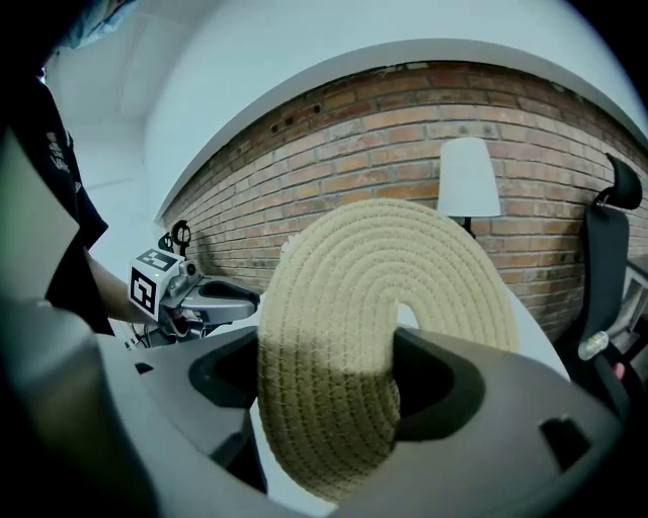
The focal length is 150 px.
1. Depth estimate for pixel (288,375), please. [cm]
The depth is 6.6 centimetres.
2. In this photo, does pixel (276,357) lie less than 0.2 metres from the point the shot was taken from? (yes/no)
Yes
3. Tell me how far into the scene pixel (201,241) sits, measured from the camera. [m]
That's 1.055 metres.
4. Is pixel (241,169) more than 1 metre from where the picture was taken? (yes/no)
No
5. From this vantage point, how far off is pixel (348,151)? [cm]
About 44.6 centimetres from the camera.
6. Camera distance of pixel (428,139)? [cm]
It's 33.6 centimetres away.
